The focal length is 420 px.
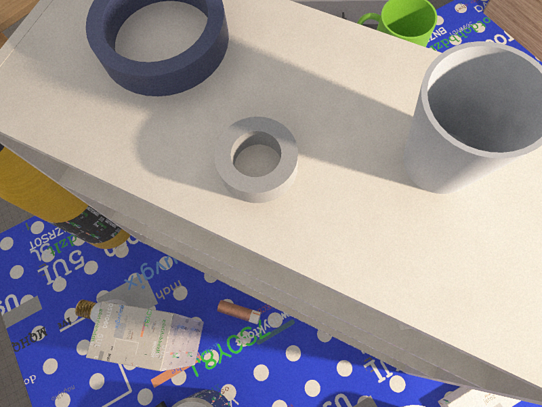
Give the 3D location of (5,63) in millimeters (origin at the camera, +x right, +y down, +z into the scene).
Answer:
(-202, -106, 319)

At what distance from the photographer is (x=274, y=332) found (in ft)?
2.097

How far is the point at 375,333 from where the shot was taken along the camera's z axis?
371mm

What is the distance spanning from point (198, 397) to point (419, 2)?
0.692 meters

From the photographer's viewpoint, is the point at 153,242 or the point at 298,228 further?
the point at 153,242

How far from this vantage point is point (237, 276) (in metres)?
0.526

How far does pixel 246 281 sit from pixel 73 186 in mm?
227

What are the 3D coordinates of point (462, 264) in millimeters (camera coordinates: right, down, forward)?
(116, 37, 255)

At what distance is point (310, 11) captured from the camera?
1.057 ft

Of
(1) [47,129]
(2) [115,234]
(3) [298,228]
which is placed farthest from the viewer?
(2) [115,234]

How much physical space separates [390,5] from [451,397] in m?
0.616

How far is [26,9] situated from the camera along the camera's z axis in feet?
3.497

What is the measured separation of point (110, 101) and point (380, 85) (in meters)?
0.195

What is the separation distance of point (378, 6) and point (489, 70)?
4.579 feet

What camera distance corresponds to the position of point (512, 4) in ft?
2.466

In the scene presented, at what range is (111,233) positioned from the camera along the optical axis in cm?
64.3

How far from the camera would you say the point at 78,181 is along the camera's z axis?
0.431 meters

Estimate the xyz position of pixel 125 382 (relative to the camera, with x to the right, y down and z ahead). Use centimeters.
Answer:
(-21.7, 26.7, 62.6)

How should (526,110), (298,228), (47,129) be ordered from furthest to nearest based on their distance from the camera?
(47,129) > (298,228) > (526,110)

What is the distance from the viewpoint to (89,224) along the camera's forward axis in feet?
1.910

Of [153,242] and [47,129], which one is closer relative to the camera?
[47,129]

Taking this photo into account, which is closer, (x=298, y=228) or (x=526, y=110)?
(x=526, y=110)

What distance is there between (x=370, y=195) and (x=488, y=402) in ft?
1.495
